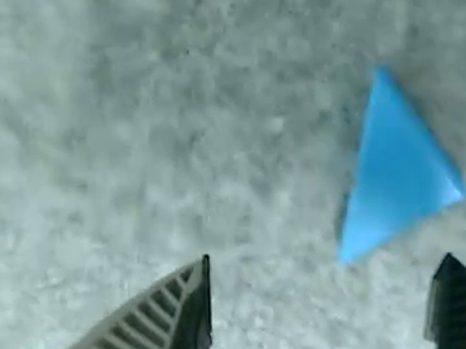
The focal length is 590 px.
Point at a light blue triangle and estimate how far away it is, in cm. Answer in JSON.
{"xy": [408, 179], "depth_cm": 13.0}
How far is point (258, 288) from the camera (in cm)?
14.8
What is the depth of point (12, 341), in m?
0.16
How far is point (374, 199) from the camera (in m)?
0.13
